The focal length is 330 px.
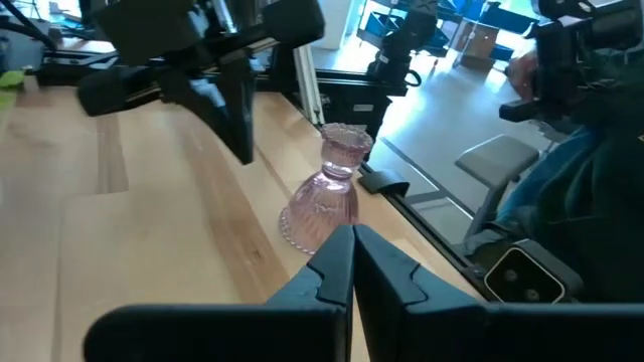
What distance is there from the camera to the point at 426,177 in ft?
7.43

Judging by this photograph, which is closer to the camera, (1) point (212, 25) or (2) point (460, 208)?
(1) point (212, 25)

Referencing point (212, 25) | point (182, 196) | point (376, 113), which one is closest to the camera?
point (212, 25)

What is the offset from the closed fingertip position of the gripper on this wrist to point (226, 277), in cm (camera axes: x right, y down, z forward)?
(-7.8, 4.6, 11.7)

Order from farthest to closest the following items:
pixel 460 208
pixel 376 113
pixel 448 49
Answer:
pixel 448 49 → pixel 460 208 → pixel 376 113

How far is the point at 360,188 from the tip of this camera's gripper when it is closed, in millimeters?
251

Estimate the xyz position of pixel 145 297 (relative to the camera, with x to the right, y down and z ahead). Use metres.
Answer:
(-0.111, 0.070, 0.201)

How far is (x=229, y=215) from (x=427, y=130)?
2.97m

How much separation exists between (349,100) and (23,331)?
0.54 m

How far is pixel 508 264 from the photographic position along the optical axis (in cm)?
24.7

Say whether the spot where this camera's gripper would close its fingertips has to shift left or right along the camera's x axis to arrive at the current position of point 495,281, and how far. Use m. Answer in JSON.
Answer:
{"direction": "right", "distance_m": 0.125}

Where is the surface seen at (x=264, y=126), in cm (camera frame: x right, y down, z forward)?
(-7.9, -7.7, 42.8)

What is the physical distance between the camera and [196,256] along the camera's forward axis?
0.770 feet

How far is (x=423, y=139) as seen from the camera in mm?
2799

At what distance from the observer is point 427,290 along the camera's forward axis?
0.06m

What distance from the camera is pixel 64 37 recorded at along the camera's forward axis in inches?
17.62

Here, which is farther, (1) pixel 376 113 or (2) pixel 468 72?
(2) pixel 468 72

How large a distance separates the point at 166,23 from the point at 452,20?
5.79 metres

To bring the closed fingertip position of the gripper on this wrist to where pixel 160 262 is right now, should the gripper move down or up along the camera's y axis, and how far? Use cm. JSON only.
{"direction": "down", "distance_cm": 3.5}

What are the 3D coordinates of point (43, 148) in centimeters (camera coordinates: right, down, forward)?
(-25.4, -3.3, 29.2)

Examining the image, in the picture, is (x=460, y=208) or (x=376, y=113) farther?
(x=460, y=208)

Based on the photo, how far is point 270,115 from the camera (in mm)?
461

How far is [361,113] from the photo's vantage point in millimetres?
642

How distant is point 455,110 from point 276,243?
3.89m

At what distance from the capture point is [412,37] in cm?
59.8

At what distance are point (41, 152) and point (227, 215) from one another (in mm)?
178

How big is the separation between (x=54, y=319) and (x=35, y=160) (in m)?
0.17
